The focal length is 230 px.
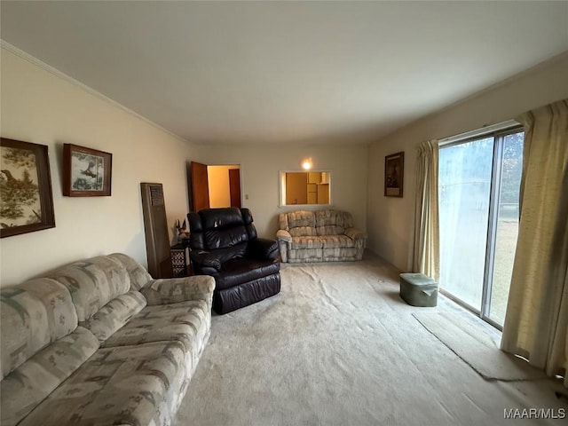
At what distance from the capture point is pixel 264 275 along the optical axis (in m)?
2.94

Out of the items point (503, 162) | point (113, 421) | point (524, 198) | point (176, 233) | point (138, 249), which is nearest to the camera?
point (113, 421)

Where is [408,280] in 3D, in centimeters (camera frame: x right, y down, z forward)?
(152, 82, 281)

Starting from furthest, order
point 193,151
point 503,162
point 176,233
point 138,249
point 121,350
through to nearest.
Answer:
point 193,151 → point 176,233 → point 138,249 → point 503,162 → point 121,350

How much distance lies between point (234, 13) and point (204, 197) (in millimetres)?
4018

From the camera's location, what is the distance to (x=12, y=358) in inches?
43.1

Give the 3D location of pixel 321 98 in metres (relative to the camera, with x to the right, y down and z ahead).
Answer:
(0.38, -1.17, 2.34)

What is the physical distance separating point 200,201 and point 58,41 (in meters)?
3.39

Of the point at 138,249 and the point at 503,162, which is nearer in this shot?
the point at 503,162

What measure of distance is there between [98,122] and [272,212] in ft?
11.5

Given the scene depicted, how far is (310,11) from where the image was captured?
1164mm

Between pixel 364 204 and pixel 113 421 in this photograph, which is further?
pixel 364 204

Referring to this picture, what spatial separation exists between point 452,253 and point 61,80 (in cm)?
437

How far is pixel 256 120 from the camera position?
307cm

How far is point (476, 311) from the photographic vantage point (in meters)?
2.53

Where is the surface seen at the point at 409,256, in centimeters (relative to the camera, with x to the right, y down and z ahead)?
(188, 64, 344)

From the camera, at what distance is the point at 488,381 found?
166cm

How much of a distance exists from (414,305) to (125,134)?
3.89m

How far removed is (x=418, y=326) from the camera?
234 centimetres

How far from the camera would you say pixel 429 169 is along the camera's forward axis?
3014mm

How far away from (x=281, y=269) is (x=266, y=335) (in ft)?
6.07

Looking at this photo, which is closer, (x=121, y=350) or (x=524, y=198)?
(x=121, y=350)

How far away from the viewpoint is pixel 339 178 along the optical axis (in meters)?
5.27
